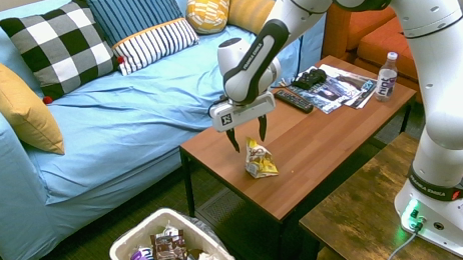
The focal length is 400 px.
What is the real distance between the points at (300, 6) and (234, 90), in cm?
26.4
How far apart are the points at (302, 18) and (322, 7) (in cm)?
4.9
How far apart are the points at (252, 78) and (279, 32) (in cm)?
13.8
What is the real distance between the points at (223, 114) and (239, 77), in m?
0.207
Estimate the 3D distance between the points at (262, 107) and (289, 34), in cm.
35.6
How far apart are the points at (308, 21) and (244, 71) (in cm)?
19.4
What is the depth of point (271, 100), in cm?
120.0
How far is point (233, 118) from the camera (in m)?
1.163
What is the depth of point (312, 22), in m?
0.898
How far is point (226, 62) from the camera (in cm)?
107.3
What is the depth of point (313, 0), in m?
0.846
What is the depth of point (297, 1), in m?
0.859
